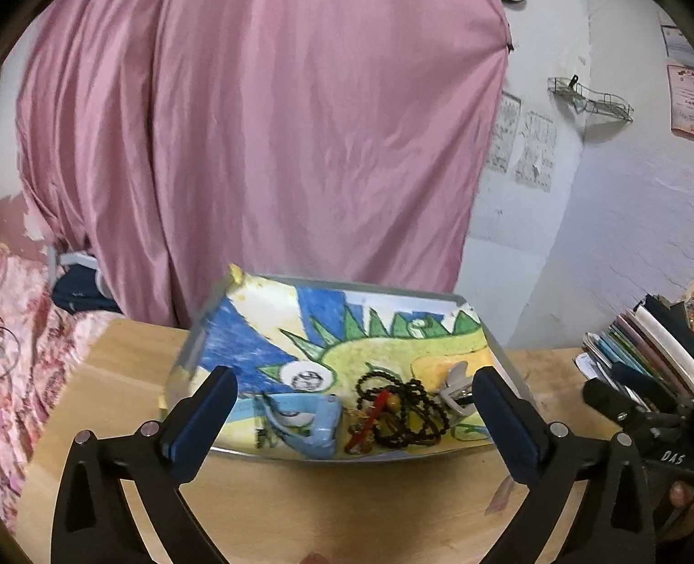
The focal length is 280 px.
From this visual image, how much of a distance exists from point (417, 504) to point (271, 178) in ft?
2.530

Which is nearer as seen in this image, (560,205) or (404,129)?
(404,129)

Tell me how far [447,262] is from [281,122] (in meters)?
0.635

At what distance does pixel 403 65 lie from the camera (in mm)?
555

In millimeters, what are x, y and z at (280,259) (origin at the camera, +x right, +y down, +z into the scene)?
(-203, -68, 838)

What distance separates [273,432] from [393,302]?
0.260m

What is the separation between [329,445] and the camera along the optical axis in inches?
6.82

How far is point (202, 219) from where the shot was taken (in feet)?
2.342

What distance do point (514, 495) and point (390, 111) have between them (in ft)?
2.610

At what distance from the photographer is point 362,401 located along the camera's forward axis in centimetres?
24.3

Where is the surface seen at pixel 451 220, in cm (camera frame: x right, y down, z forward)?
(31.1, -18.6, 78.0)

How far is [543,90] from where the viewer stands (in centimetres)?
62.2

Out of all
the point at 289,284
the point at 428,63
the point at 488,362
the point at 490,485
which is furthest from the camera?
the point at 428,63

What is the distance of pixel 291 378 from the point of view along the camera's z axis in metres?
0.267

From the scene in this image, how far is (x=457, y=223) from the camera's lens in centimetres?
77.9

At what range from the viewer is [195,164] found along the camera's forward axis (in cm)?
62.6
